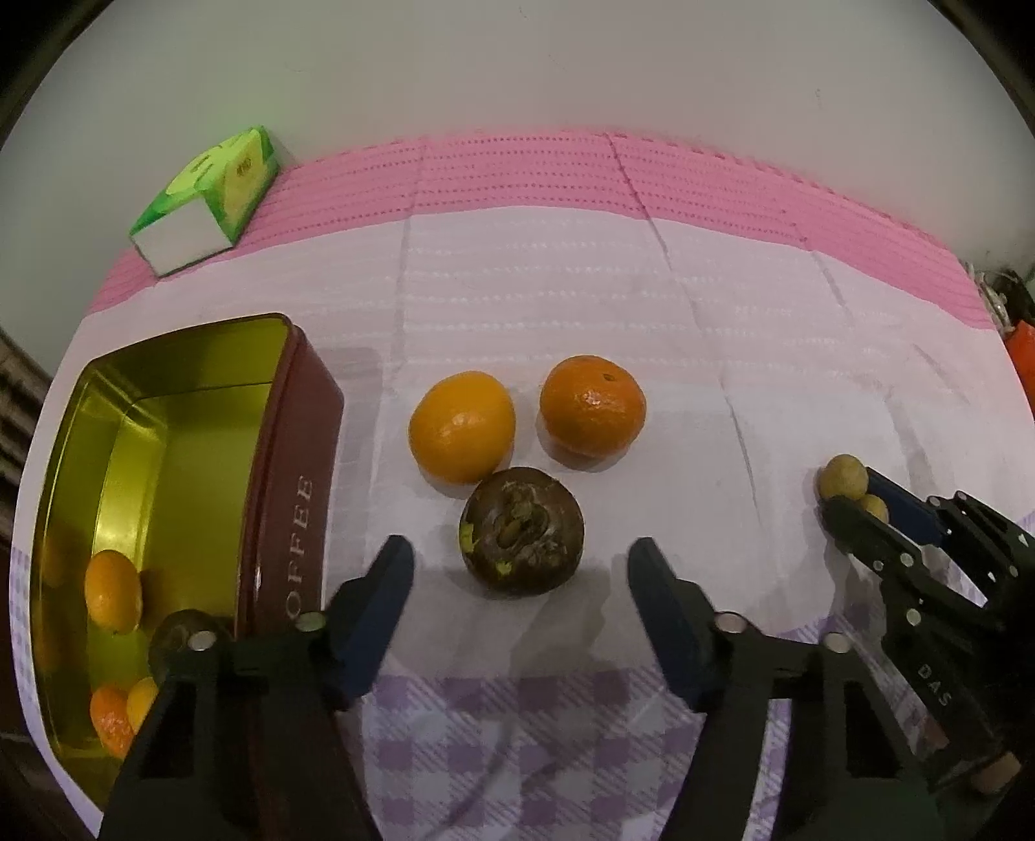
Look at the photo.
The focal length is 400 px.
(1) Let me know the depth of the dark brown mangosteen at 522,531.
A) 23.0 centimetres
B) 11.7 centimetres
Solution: B
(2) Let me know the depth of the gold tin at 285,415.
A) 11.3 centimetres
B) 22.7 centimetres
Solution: A
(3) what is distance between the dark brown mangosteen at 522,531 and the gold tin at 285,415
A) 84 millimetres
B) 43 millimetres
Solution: A
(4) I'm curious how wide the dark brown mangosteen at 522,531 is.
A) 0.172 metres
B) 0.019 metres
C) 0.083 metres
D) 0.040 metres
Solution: D
